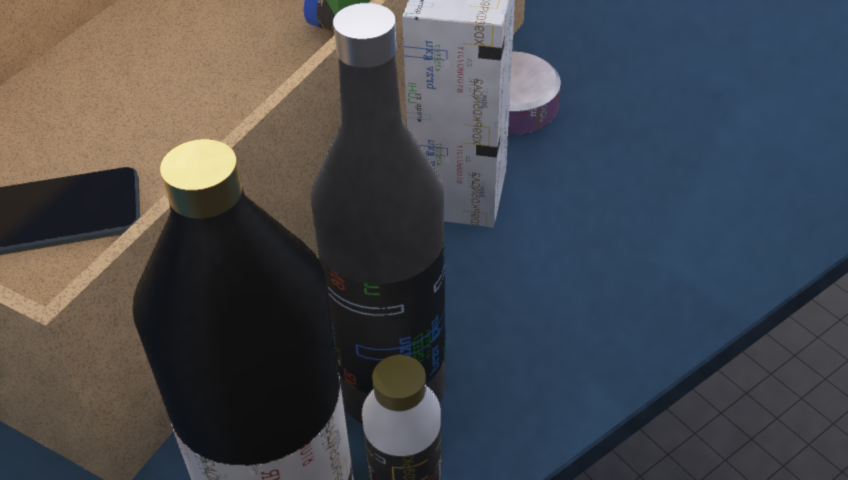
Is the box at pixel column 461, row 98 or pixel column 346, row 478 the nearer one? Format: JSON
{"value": "pixel column 346, row 478"}
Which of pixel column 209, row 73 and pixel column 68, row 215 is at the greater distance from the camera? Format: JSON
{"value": "pixel column 209, row 73"}
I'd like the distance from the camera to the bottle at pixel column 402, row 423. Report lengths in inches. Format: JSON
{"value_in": 22.4}
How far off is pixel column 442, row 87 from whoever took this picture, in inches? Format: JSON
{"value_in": 28.1}
